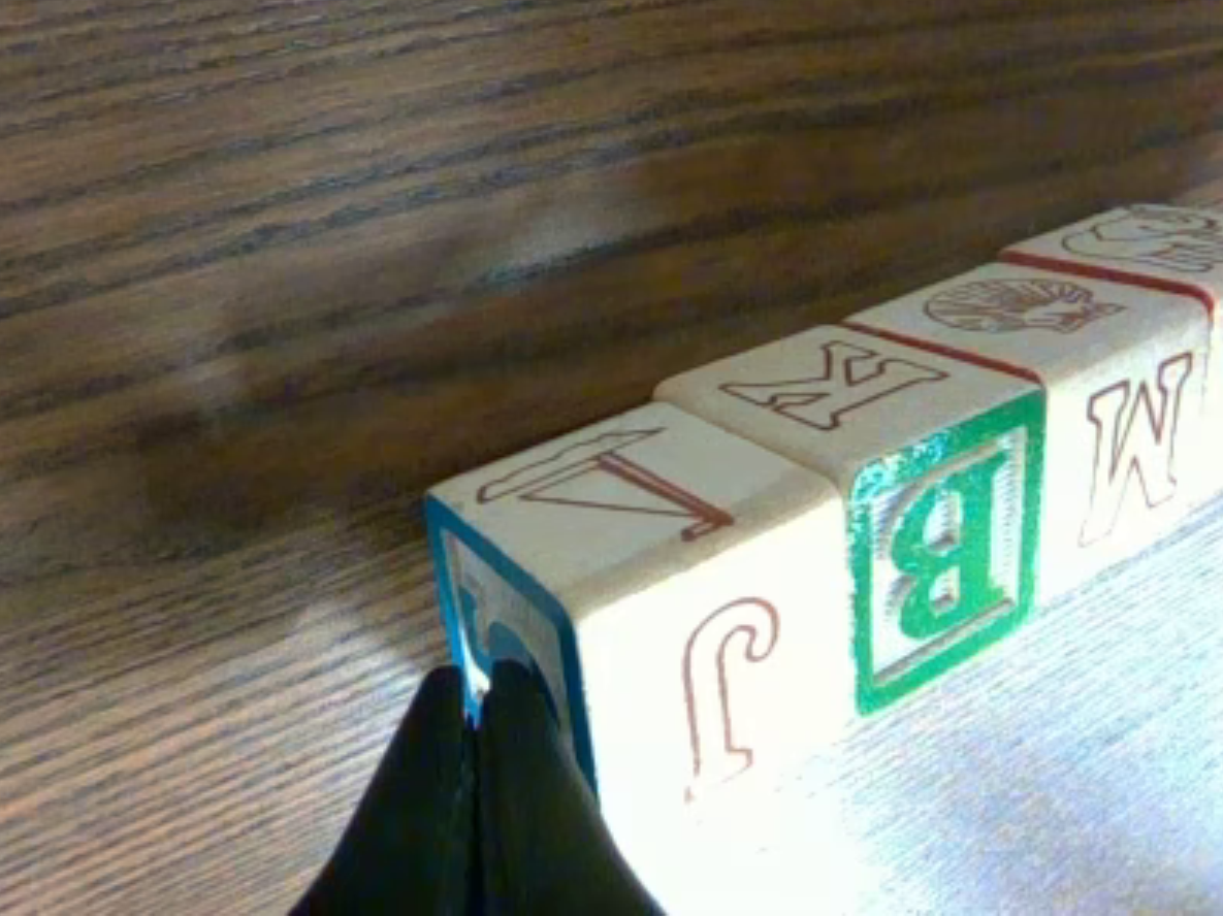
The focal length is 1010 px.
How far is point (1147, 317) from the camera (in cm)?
11.7
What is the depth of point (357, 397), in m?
0.102
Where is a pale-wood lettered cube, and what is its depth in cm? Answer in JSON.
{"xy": [921, 425], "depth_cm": 10.1}
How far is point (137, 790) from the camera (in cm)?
10.1
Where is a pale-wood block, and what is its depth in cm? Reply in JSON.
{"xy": [1097, 338], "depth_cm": 11.3}
